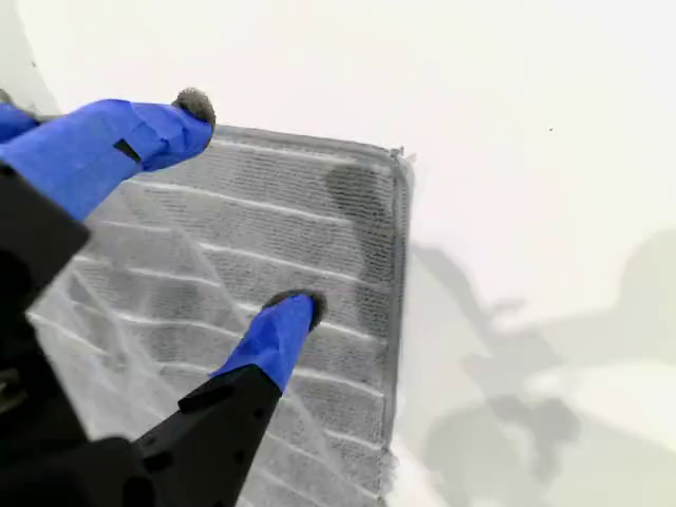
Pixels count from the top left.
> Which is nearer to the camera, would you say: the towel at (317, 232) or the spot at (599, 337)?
the spot at (599, 337)
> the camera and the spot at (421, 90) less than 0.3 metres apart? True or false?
true
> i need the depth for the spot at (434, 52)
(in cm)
~18.0 centimetres
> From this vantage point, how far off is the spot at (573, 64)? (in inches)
~6.2 inches
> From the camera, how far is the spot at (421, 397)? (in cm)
~21.4 centimetres
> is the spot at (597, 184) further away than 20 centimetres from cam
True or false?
false
